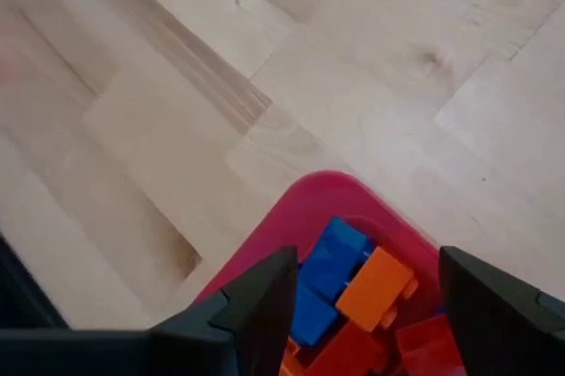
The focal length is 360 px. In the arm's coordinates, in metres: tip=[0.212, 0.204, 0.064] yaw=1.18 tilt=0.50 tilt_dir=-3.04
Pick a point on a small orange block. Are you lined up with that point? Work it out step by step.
Small orange block: at (382, 281)
Where the gripper would land: (382, 249)
Offset right in the picture ≈ 0.000 m
Offset up in the picture ≈ -0.012 m
Picture right, in the arm's axes = (cos(yaw), sin(yaw)) = (cos(1.18), sin(1.18)) = (0.381, 0.925)
Picture up, in the arm's axes = (-sin(yaw), cos(yaw)) = (-0.925, 0.381)
Move = offset right × picture right + offset up × picture up = 0.000 × (0.381, 0.925) + (-0.012) × (-0.925, 0.381) = (0.011, -0.005) m
Goal = tip + move = (0.212, 0.204) + (0.011, -0.005) = (0.223, 0.199) m
Length of the move = √(0.011² + (-0.005)²) = 0.012 m
Lined up (within 0.02 m)? 0.012 < 0.02, so yes
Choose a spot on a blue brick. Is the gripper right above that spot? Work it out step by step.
Blue brick: at (340, 251)
Where the gripper would land: (382, 249)
Offset right in the picture ≈ -0.017 m
Offset up in the picture ≈ -0.001 m
Picture right, in the arm's axes = (cos(yaw), sin(yaw)) = (cos(1.18), sin(1.18)) = (0.381, 0.925)
Picture up, in the arm's axes = (-sin(yaw), cos(yaw)) = (-0.925, 0.381)
Move = offset right × picture right + offset up × picture up = -0.017 × (0.381, 0.925) + (-0.001) × (-0.925, 0.381) = (-0.006, -0.016) m
Goal = tip + move = (0.212, 0.204) + (-0.006, -0.016) = (0.206, 0.188) m
Length of the move = √((-0.006)² + (-0.016)²) = 0.017 m
Lined up (within 0.02 m)? 0.017 < 0.02, so yes
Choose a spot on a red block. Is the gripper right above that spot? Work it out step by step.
Red block: at (352, 355)
Where the gripper would land: (382, 249)
Offset right in the picture ≈ -0.013 m
Offset up in the picture ≈ -0.044 m
Picture right, in the arm's axes = (cos(yaw), sin(yaw)) = (cos(1.18), sin(1.18)) = (0.381, 0.925)
Picture up, in the arm's axes = (-sin(yaw), cos(yaw)) = (-0.925, 0.381)
Move = offset right × picture right + offset up × picture up = -0.013 × (0.381, 0.925) + (-0.044) × (-0.925, 0.381) = (0.036, -0.029) m
Goal = tip + move = (0.212, 0.204) + (0.036, -0.029) = (0.248, 0.175) m
Length of the move = √(0.036² + (-0.029)²) = 0.046 m
Lined up (within 0.02 m)? 0.046 ≥ 0.02, so no
